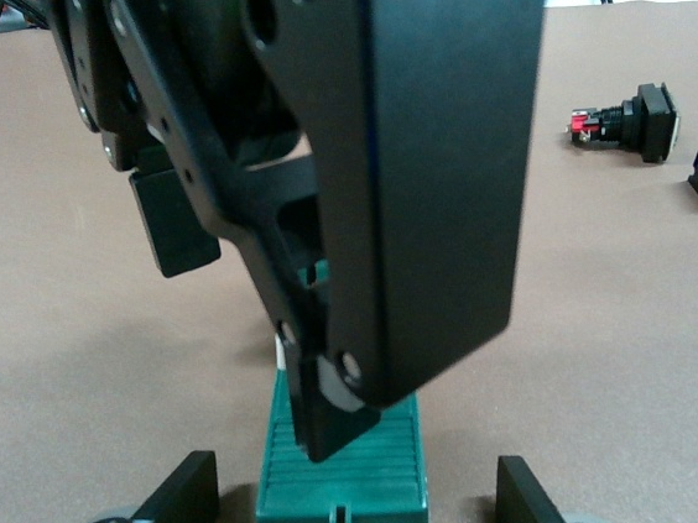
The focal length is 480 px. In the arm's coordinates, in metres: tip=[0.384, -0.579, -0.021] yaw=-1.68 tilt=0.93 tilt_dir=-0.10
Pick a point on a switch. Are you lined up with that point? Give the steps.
Switch: at (344, 472)
Spot straight below the gripper: (357, 480)
Offset right in the picture ≈ 0.000 m
Offset up in the picture ≈ -0.019 m
Picture right, in the arm's axes = (cos(yaw), sin(yaw)) = (cos(-1.68), sin(-1.68)) = (-0.109, -0.994)
Picture up, in the arm's axes = (-sin(yaw), cos(yaw)) = (0.994, -0.109)
Move = offset right * picture right + offset up * picture up = 0.000 * (-0.109, -0.994) + (-0.019) * (0.994, -0.109) = (-0.019, 0.002) m
Target = tip + move = (0.384, -0.579) + (-0.019, 0.002) = (0.365, -0.577) m
Distance to move = sqrt((-0.019)^2 + 0.002^2) = 0.019 m
Lined up (within 0.02 m)? 0.019 < 0.02, so yes
